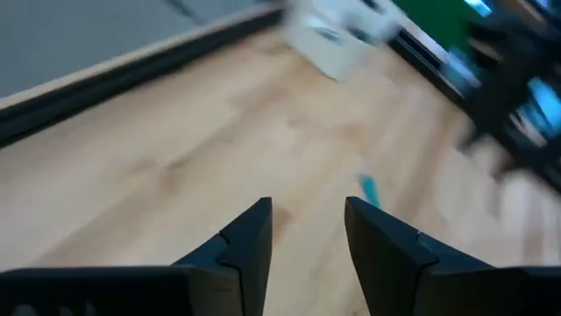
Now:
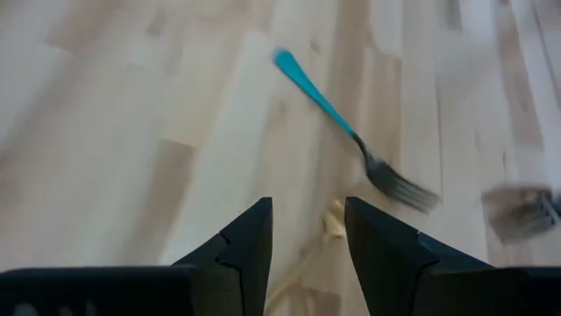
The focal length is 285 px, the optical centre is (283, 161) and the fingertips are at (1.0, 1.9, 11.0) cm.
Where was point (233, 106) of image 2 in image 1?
[324, 199]
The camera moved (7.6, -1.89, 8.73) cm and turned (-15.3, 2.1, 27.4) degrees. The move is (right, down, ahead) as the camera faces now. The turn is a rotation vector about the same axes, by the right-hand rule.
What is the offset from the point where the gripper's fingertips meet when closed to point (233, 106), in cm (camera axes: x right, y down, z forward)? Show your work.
Match in image 1: (324, 199)
Lens distortion: small
Without the rotation = (324, 199) rotated by (15.3, -2.1, -27.4) degrees = (309, 104)
Shift in x = 309 − 233 = 76 px
Pixels from centre = 309 − 283 = 26 px
Depth = (focal length × move right − pixels from centre × move ahead) ÷ shift = (285 × 7.6 − 26 × 8.73) ÷ 76 = (2166 − 226.98) ÷ 76 = 1939.02 ÷ 76 = 25.5 cm
Right of the camera = (x − centre x) × depth ÷ focal length = (233 − 283) × 25.5 ÷ 285 = -4.5 cm
Down from the camera = (y − centre y) × depth ÷ focal length = (106 − 161) × 25.5 ÷ 285 = -4.9 cm
From the fingertips = (right, down, depth) − fingertips = (-4.5, -4.9, 25.5) − (1.0, 1.9, 11.0) = (-5.5, -6.8, 14.5) cm
Is that point where the fingertips would close? no
